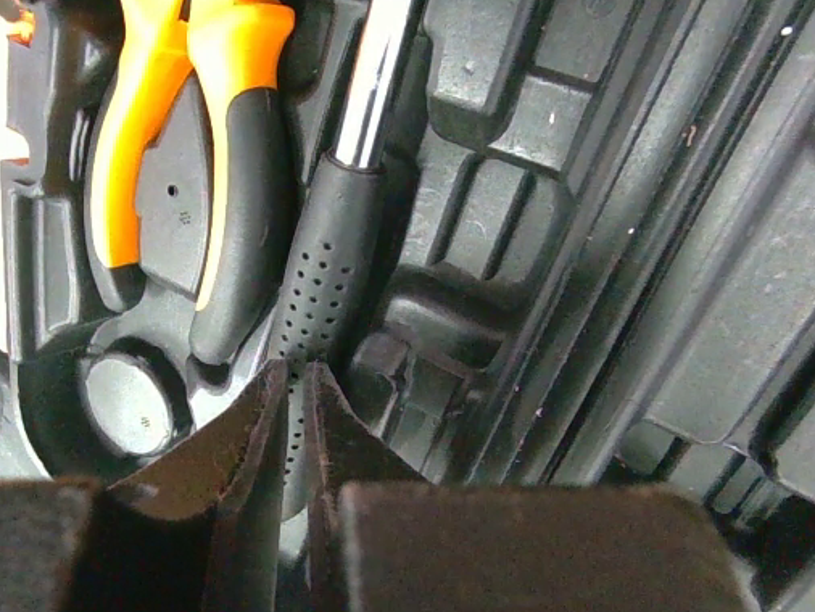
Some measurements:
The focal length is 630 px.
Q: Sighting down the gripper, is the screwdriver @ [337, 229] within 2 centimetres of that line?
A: No
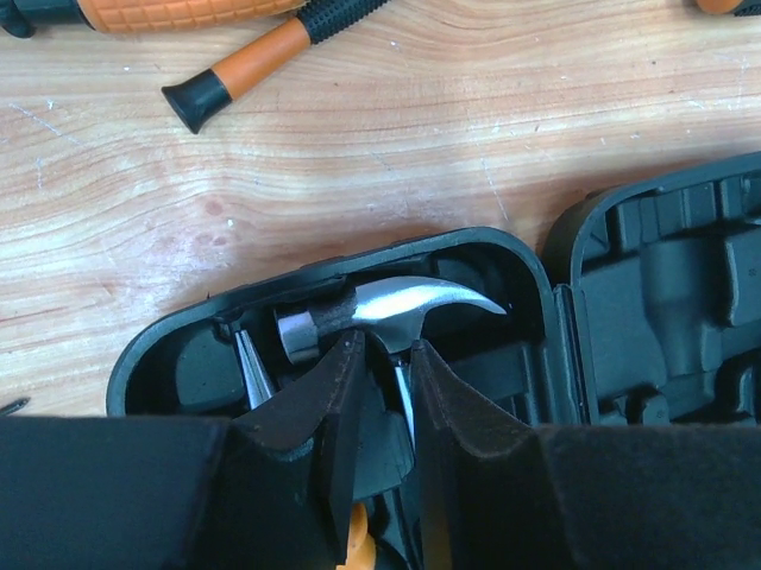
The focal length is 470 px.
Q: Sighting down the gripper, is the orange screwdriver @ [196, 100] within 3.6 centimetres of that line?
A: No
